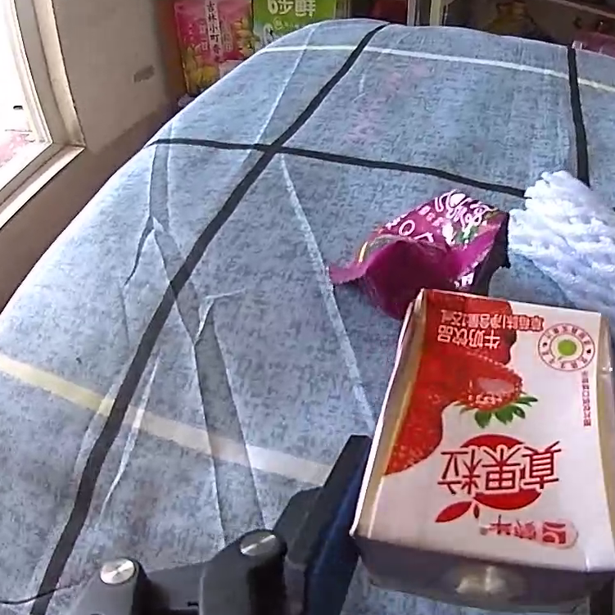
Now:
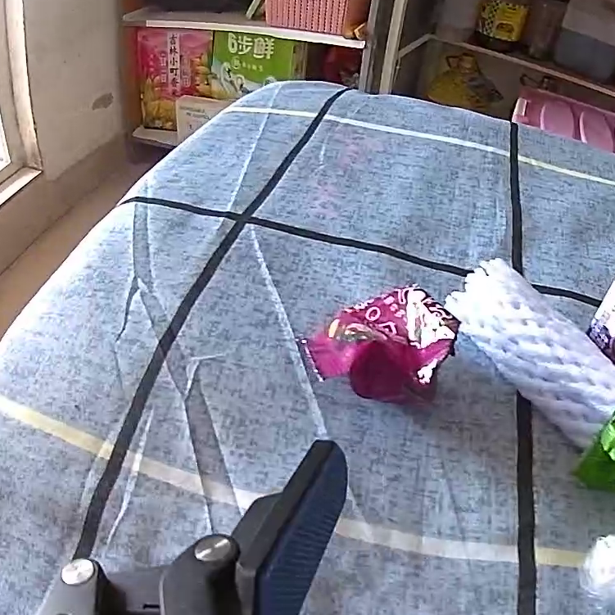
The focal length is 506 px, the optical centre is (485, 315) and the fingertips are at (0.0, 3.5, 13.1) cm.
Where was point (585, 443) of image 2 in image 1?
out of view
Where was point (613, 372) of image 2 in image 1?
out of view
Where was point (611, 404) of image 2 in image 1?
out of view
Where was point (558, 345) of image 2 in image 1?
out of view
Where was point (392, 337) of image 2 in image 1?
[429, 246]
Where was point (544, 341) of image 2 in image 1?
out of view
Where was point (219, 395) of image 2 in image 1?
[235, 337]
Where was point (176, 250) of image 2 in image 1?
[197, 186]
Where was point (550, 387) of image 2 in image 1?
out of view
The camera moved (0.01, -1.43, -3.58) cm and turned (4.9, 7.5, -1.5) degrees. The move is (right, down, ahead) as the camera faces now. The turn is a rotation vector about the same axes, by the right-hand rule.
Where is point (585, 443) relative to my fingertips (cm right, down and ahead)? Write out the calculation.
Match in image 1: out of view, so can't triangulate
Estimated depth ~ 20.3 cm
Right of the camera ~ 4.2 cm
Down from the camera ~ 5.3 cm
Offset = (right, down, depth) - fingertips = (4.2, 5.3, 20.3) - (0.0, 3.5, 13.1) = (4.2, 1.8, 7.2) cm
If I closed now, would that point be between the fingertips? no
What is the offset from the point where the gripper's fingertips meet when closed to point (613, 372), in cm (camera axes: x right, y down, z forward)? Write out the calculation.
Match in image 1: out of view, so can't triangulate
Estimated depth ~ 20.5 cm
Right of the camera = (x - centre x) * depth / focal length = (613 - 485) * 20.5 / 506 = 5.2 cm
Down from the camera = (y - centre y) * depth / focal length = (372 - 315) * 20.5 / 506 = 2.3 cm
Offset = (right, down, depth) - fingertips = (5.2, 2.3, 20.5) - (0.0, 3.5, 13.1) = (5.2, -1.2, 7.4) cm
If I closed now, would that point be between the fingertips? no
